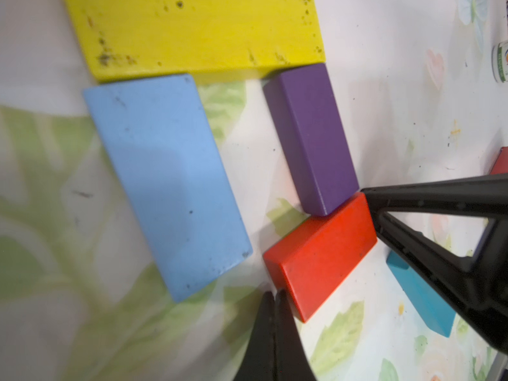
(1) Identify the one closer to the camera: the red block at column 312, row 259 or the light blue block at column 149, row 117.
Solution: Closer: the light blue block
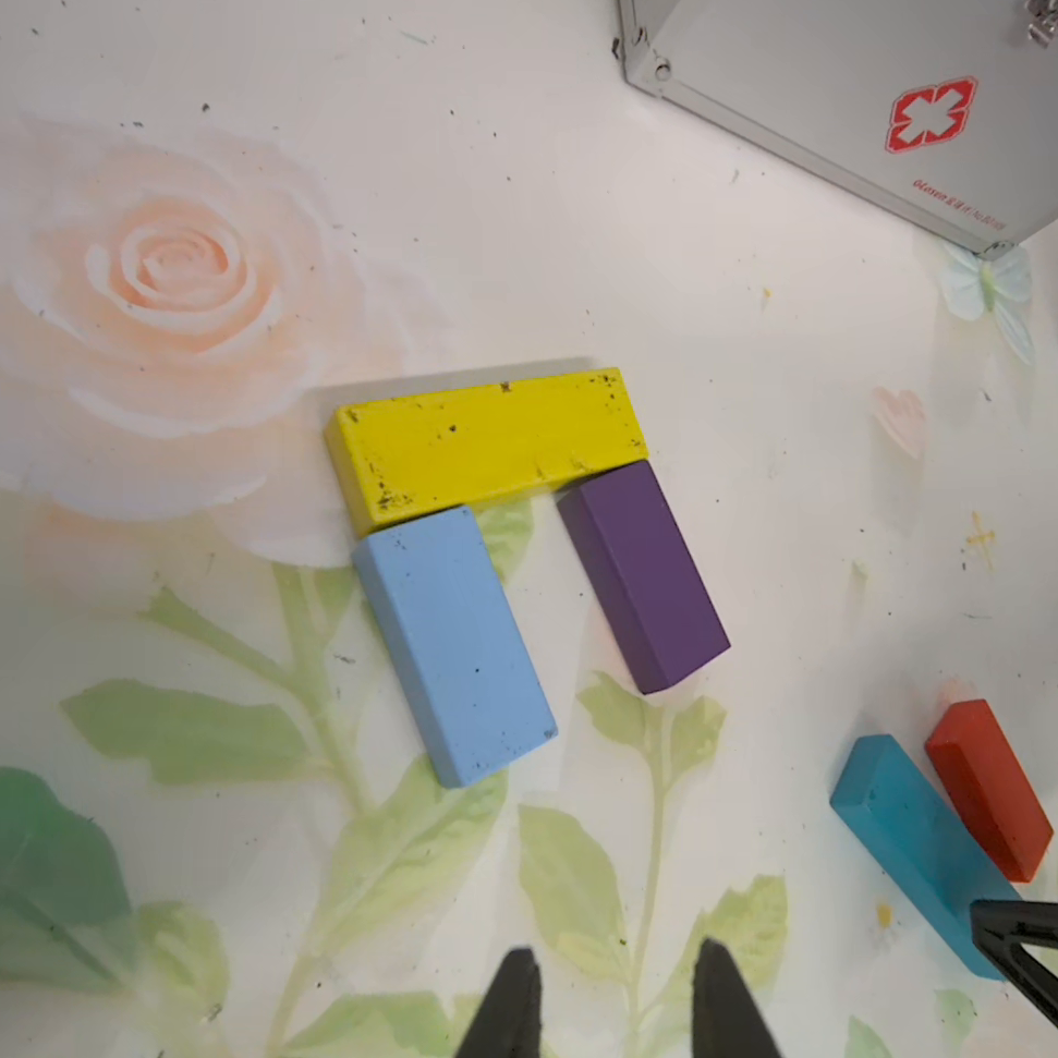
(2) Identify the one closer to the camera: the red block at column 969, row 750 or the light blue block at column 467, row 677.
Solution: Closer: the light blue block
